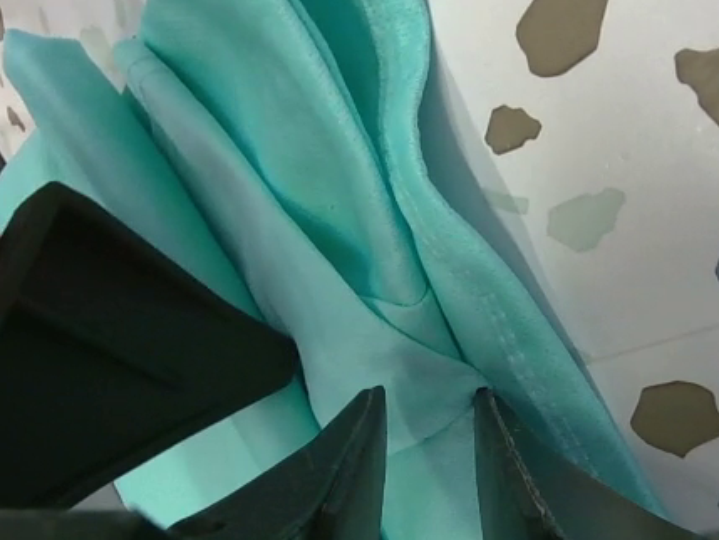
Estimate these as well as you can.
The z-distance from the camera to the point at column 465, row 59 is 4.8 in.
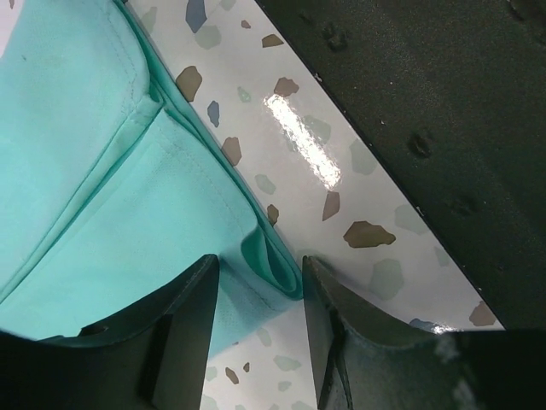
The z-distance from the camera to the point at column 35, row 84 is 8.1 in.
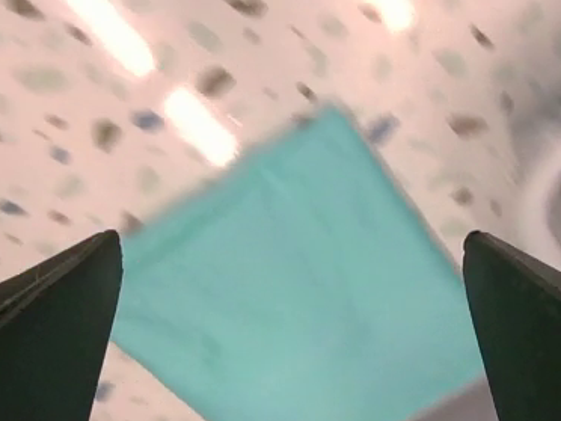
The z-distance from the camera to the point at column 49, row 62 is 12.9 in.
